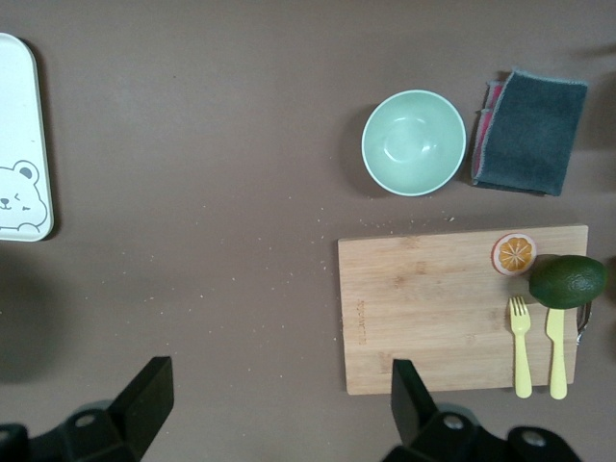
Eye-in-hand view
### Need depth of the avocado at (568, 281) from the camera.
443 millimetres

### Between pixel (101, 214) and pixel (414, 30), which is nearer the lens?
pixel (414, 30)

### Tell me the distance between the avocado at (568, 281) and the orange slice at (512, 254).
70 millimetres

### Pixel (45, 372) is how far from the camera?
578 millimetres

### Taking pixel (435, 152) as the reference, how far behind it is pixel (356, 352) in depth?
76 millimetres

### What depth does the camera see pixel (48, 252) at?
532 millimetres

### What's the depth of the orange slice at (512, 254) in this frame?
490 millimetres

